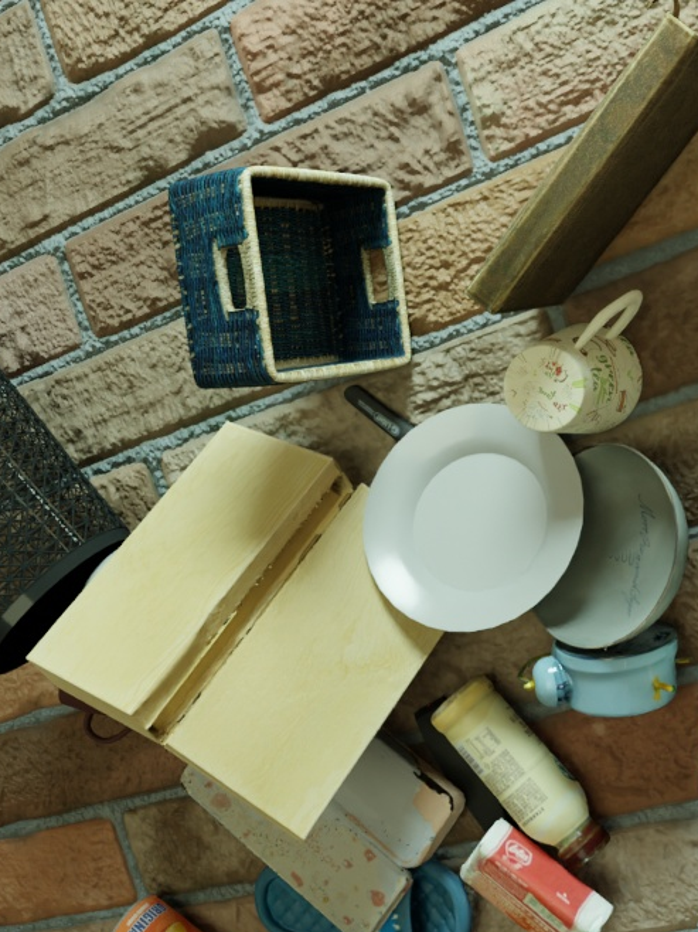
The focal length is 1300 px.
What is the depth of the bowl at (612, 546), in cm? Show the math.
Opposite edges: (635, 449), (579, 649)
Real size ~ 14.8 cm
Apparent size = sqrt((635 - 579)**2 + (649 - 449)**2) = 208 px
Depth = focal length * real size / apparent size = 1300 * 14.8 / 208 = 92.5 cm
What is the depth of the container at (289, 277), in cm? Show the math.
Opposite edges: (178, 280), (404, 280)
Real size ~ 16.3 cm
Apparent size = 404 - 178 = 226 px
Depth = focal length * real size / apparent size = 1300 * 16.3 / 226 = 93.8 cm
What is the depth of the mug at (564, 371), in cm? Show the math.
Opposite edges: (503, 382), (641, 306)
Real size ~ 11.0 cm
Apparent size = sqrt((641 - 503)**2 + (382 - 306)**2) = 158 px
Depth = focal length * real size / apparent size = 1300 * 11.0 / 158 = 90.5 cm
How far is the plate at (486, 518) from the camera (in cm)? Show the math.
Opposite edges: (472, 403), (472, 632)
Real size ~ 17.0 cm
Apparent size = 632 - 403 = 229 px
Depth = focal length * real size / apparent size = 1300 * 17.0 / 229 = 96.5 cm
